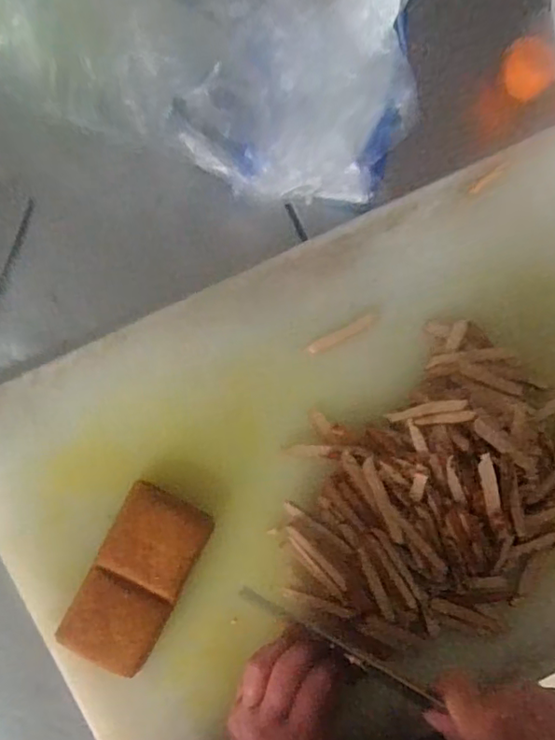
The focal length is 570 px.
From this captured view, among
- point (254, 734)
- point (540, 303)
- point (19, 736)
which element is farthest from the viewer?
point (540, 303)

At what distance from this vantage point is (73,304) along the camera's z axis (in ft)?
1.530

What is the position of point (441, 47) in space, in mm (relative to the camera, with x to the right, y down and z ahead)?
(134, -252, 566)

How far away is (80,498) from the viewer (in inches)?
15.75

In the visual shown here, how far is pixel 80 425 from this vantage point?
16.18 inches

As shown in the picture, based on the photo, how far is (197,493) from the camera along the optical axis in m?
0.411

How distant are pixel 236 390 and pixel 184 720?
250 mm

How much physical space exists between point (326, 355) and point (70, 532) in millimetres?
229

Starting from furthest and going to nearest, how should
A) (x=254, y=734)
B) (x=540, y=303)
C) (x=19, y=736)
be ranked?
(x=540, y=303) → (x=19, y=736) → (x=254, y=734)

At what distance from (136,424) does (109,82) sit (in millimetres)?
214

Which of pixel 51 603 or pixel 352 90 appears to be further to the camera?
pixel 352 90

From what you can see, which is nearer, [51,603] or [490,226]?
[51,603]

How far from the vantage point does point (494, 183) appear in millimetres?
486

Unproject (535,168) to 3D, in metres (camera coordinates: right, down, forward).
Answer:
(0.194, -0.141, 0.493)

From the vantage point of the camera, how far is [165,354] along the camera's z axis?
43.3 cm

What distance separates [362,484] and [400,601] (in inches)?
3.43

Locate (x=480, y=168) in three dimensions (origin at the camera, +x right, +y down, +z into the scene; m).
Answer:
(0.151, -0.140, 0.487)

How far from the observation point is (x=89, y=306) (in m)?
0.476

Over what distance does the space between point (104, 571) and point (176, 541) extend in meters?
0.054

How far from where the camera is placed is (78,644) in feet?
1.155

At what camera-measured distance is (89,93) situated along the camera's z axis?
41.6 centimetres

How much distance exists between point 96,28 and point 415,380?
0.985ft
